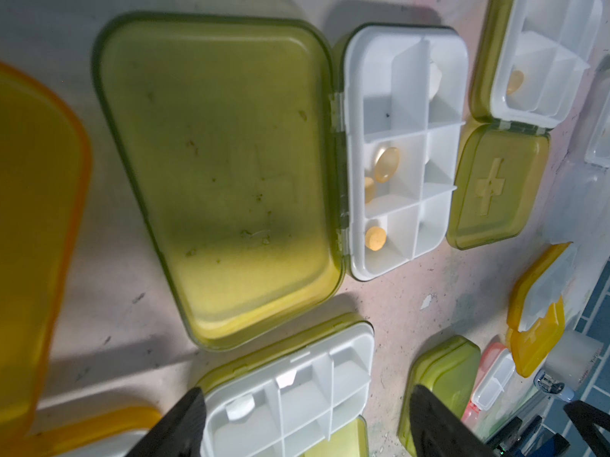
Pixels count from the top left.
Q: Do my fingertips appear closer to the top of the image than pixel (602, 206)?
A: nope
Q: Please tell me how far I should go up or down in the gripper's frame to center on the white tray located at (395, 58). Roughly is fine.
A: 10 centimetres up
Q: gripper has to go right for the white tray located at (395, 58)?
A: yep
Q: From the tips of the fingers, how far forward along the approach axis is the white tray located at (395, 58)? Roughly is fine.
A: 5 centimetres
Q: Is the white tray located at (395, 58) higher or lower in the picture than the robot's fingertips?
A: higher
